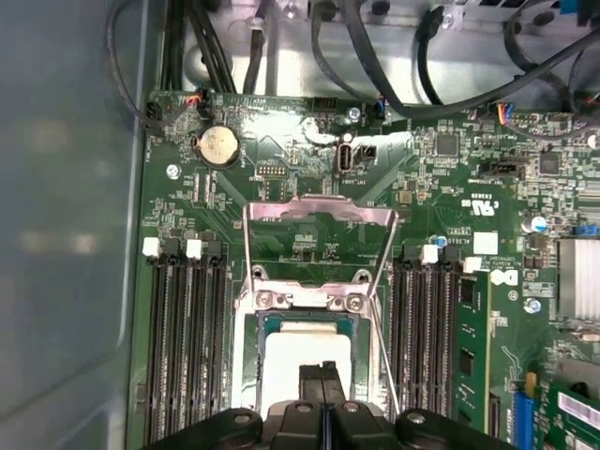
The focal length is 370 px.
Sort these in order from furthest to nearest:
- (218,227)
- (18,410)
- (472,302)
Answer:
(218,227) → (472,302) → (18,410)

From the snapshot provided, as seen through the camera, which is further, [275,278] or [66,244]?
[275,278]

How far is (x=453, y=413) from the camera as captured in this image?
188 mm

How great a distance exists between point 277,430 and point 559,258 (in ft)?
0.605

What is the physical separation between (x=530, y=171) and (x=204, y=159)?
177mm

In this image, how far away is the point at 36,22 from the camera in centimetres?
11.3

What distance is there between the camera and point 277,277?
195mm

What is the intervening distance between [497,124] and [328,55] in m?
0.103

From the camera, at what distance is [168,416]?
187mm

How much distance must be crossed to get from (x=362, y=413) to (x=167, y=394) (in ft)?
0.404

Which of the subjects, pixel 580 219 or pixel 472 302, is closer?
pixel 472 302

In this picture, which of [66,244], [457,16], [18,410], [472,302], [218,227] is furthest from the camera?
[457,16]

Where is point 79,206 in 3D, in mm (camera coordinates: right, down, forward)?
(-84, -9, 142)

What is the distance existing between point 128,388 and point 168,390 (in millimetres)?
20

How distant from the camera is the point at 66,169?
0.133 m

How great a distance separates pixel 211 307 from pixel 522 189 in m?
0.179

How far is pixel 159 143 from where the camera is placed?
197mm

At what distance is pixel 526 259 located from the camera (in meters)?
0.199

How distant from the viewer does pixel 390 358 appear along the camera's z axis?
0.632ft

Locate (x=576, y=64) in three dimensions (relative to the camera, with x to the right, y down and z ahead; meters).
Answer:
(0.148, -0.088, 0.196)

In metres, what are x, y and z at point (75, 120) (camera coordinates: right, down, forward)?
(-0.083, -0.040, 0.137)

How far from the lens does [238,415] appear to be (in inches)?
3.99

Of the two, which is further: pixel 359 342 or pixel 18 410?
pixel 359 342
